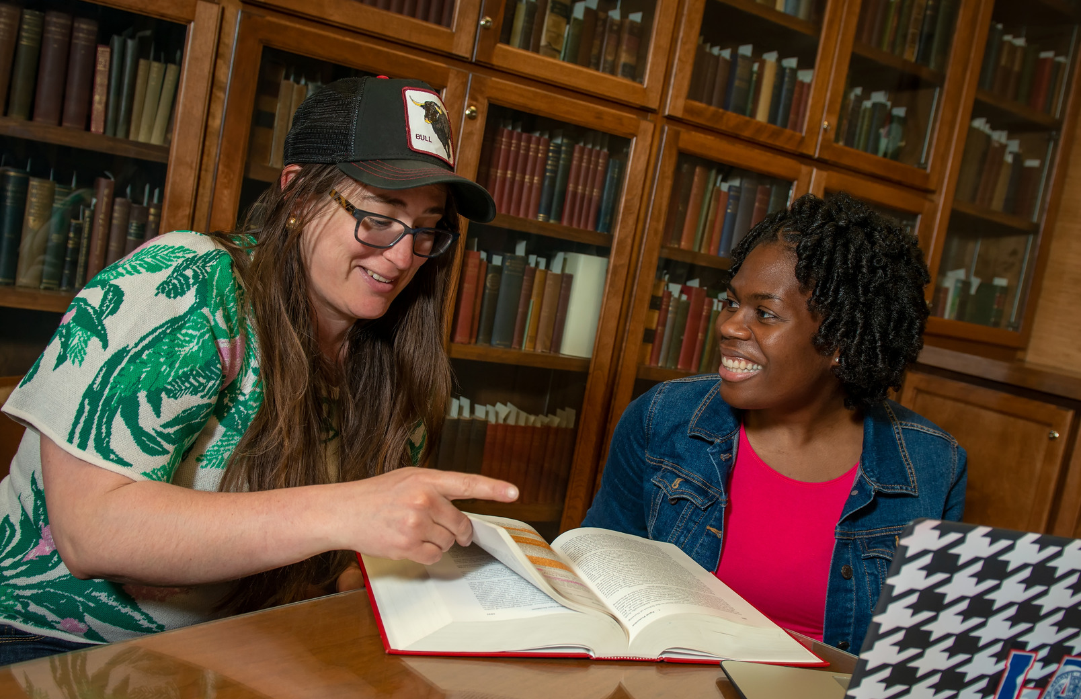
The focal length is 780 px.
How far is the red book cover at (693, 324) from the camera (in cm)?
240.2
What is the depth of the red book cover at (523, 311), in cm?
219.7
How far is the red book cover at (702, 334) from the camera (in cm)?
242.8
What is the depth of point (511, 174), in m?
2.09
